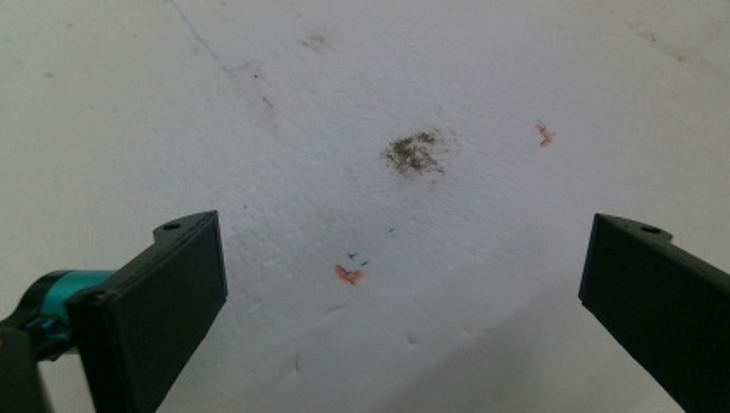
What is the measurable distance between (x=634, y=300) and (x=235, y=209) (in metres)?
0.118

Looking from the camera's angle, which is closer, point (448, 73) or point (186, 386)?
point (186, 386)

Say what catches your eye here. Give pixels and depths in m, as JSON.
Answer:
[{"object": "white mat", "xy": [412, 69], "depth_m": 0.168}]

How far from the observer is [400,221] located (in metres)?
0.134

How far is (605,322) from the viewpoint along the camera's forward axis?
0.289 ft

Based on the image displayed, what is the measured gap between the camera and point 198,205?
0.133 metres

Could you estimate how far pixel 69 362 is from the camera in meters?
0.091

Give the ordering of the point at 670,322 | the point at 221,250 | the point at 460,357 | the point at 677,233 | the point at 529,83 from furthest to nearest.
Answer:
1. the point at 529,83
2. the point at 677,233
3. the point at 460,357
4. the point at 221,250
5. the point at 670,322

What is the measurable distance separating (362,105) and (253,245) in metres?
0.073

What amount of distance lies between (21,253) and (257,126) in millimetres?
89

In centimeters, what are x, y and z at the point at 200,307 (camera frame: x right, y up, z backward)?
(-3.6, -2.2, -8.1)

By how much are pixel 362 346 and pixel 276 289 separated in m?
0.033

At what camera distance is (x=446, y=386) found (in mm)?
110

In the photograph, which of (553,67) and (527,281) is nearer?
(527,281)

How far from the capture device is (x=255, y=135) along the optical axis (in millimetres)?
148

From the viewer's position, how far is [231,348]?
0.112 metres

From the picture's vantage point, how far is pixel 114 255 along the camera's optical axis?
0.123 m

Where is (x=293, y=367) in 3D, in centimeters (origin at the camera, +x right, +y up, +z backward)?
(-2.1, -4.7, -11.0)
